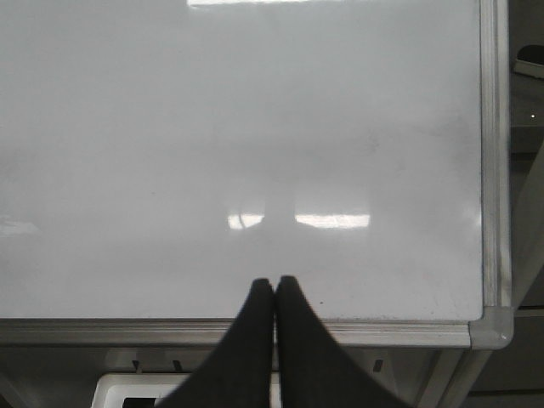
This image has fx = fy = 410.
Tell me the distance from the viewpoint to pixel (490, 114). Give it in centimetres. Roughly 29.5 cm from the viewpoint.
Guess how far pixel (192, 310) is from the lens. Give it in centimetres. I'd say 30.6 cm.
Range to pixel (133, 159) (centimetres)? Approximately 30.5 cm.
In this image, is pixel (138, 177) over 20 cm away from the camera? yes
